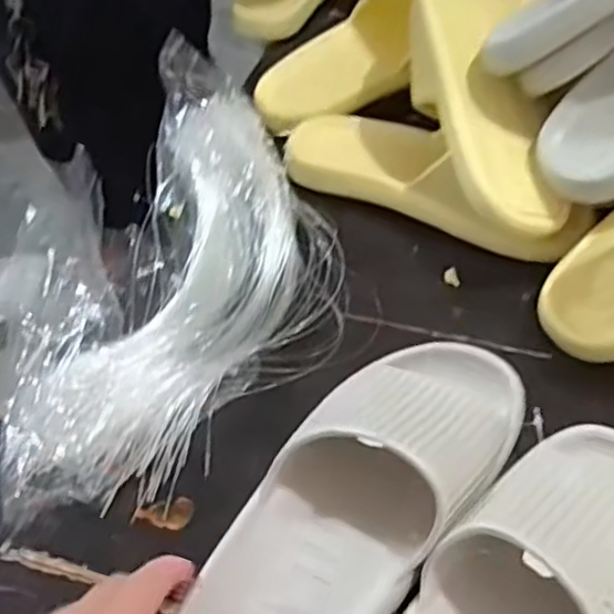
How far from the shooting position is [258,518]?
15.53 inches

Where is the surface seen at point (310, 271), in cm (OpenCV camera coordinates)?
(0.3, -2.6, 53.8)

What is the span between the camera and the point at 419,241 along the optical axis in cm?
58.7

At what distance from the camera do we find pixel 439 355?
1.528 ft

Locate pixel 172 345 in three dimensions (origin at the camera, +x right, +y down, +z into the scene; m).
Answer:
(-0.089, 0.026, 0.489)

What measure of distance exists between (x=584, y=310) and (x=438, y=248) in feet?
0.430

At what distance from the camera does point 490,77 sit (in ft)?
1.820

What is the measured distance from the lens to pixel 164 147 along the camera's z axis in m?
0.612

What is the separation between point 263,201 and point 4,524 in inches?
11.35

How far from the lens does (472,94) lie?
0.547m

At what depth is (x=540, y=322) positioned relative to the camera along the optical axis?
0.506 m

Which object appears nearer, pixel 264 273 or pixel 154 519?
pixel 154 519

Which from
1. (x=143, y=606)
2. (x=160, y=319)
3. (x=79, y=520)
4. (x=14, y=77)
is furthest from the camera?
(x=14, y=77)

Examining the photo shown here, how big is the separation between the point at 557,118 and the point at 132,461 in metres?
0.368

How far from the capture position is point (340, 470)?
40.7cm

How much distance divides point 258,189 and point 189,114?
0.096 m

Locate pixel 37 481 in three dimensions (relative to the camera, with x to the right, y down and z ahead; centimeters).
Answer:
(-15.4, 10.0, 41.8)

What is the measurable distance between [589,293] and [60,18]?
0.706 m

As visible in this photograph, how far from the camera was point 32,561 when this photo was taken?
1.327 ft

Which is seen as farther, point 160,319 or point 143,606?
point 160,319

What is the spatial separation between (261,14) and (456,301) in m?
0.445

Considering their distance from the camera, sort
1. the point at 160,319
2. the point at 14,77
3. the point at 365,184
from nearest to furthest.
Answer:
1. the point at 160,319
2. the point at 365,184
3. the point at 14,77
